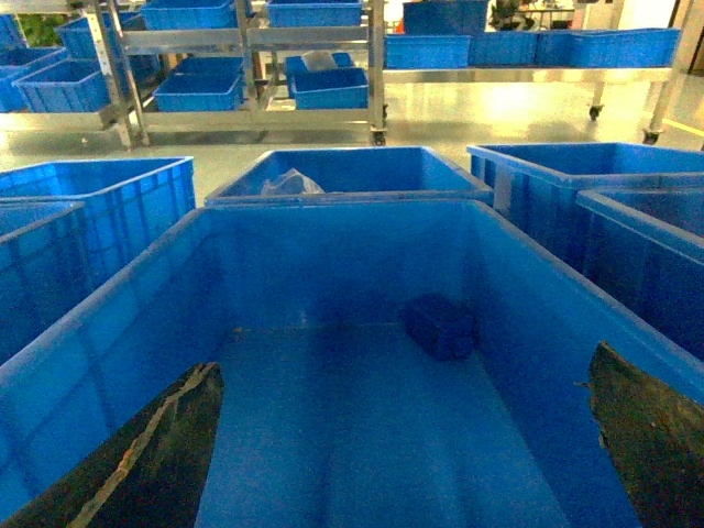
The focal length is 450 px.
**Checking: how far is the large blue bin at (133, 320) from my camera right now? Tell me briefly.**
Around 31.4 centimeters.

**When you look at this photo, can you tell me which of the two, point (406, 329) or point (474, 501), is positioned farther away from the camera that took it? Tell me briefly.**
Farther: point (406, 329)

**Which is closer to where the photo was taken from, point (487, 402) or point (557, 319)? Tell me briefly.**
Point (557, 319) is nearer the lens.

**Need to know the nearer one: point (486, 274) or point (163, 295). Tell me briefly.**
Closer: point (163, 295)

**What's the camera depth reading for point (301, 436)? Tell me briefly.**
Depth: 39.6 centimeters.

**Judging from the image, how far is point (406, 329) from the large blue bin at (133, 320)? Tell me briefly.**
About 30.9 centimeters.

